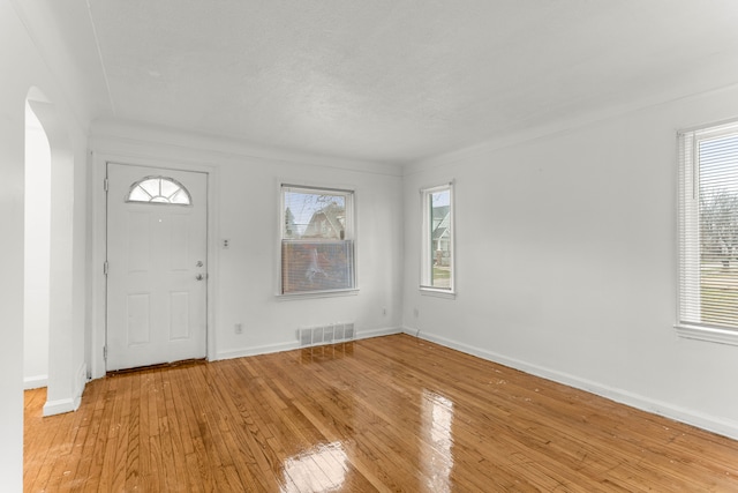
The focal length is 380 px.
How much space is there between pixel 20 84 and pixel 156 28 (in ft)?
2.51

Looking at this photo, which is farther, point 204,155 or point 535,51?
point 204,155

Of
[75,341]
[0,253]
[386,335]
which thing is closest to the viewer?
[0,253]

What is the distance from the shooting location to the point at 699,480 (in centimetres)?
209

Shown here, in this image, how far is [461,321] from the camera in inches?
185

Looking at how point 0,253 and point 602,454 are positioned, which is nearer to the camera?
point 0,253

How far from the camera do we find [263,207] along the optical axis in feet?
15.1

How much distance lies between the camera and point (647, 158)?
3020 millimetres

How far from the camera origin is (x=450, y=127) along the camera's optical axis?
12.8 ft

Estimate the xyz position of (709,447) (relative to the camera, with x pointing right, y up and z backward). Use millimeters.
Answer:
(2200, -1296, -2432)

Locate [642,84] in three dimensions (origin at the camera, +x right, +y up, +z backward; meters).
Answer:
(2.07, 1.22, -2.85)

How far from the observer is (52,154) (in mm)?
2850

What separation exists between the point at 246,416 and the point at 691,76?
413 cm

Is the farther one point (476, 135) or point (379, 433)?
point (476, 135)

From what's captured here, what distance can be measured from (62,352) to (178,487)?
1.63 m

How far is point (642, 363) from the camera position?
3037mm

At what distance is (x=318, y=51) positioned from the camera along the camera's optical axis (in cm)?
238

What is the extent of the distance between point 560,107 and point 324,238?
122 inches

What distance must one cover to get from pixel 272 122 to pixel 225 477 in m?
3.01

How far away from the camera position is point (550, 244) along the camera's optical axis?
3.73 meters

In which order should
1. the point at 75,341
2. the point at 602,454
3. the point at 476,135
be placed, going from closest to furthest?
the point at 602,454
the point at 75,341
the point at 476,135

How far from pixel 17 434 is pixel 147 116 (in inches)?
112

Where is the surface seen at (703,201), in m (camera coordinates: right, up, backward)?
(2.45, 0.33, -2.75)
